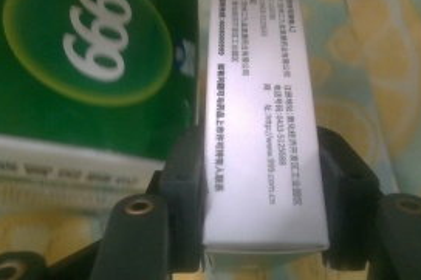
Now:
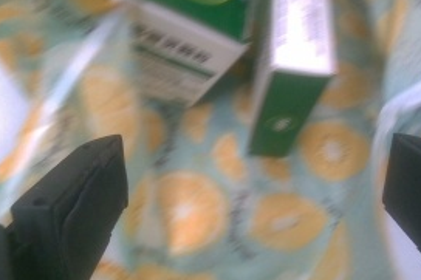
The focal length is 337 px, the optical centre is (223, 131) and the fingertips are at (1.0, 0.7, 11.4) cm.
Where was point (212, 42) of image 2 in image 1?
[132, 166]
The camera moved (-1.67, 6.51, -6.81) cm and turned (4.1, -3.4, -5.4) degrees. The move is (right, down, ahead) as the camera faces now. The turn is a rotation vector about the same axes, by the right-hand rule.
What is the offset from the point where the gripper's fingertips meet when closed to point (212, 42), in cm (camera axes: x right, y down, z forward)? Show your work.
Same point in image 1: (132, 166)
Lens distortion: small
Without the rotation = (132, 166) rotated by (-4.1, 3.4, 5.4) degrees = (148, 182)
Disparity in y = 182 - 42 = 140 px
Pixels from centre = 182 - 131 = 51 px
Depth = (focal length × move down - pixels from centre × move ahead) / disparity = (337 × 6.51 - 51 × (-6.81)) / 140 = (2193.87 - (-347.31)) / 140 = 2541.18 / 140 = 18.2 cm
Right of the camera = (x - centre x) × depth / focal length = (212 - 223) × 18.2 / 337 = -0.6 cm
Down from the camera = (y - centre y) × depth / focal length = (42 - 131) × 18.2 / 337 = -4.8 cm
Offset = (right, down, depth) - fingertips = (-0.6, -4.8, 18.2) - (1.0, 0.7, 11.4) = (-1.6, -5.5, 6.8) cm
Between the fingers? no
